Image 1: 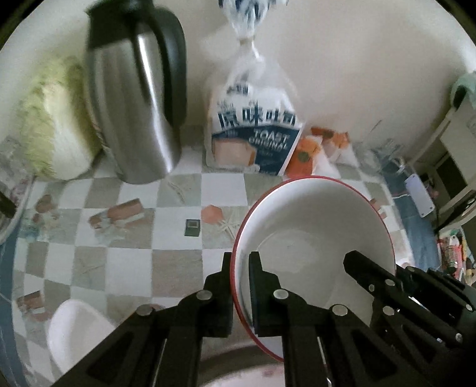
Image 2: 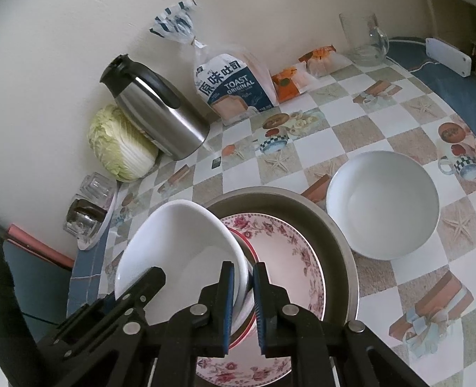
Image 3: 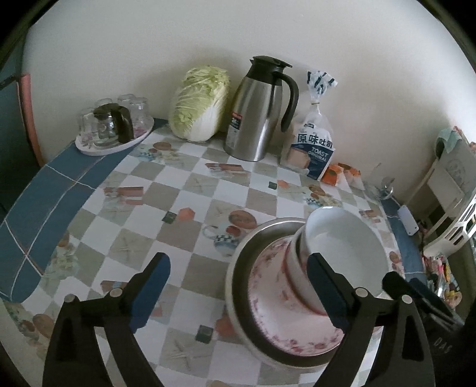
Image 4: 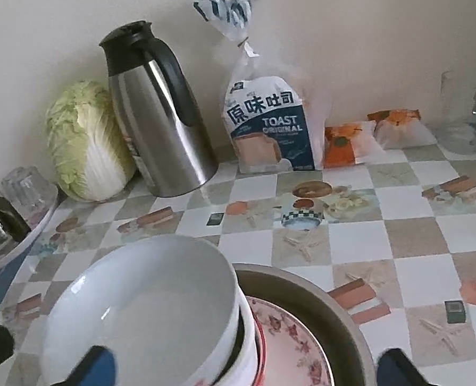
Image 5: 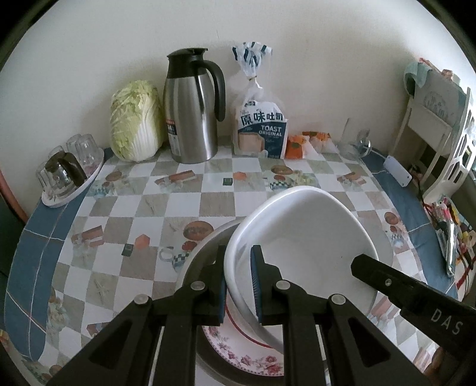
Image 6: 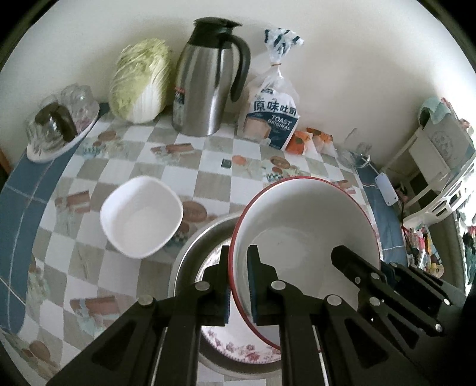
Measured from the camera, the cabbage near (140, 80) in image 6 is 10.2 inches away.
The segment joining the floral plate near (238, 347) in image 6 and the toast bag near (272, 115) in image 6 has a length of 16.5 inches.
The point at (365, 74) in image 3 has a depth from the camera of 12.8 inches.
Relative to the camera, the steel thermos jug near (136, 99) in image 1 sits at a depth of 7.0 inches.
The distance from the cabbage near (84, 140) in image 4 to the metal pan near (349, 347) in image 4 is 18.2 inches.
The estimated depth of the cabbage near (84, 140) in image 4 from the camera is 18.6 inches.
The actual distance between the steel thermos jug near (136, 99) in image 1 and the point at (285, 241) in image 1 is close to 8.4 inches.
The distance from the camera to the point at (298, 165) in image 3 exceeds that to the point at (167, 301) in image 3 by 10.2 inches.
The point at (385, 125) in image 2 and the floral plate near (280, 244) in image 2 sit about 9.3 inches from each other.
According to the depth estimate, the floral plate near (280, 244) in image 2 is 8.3 inches from the camera.
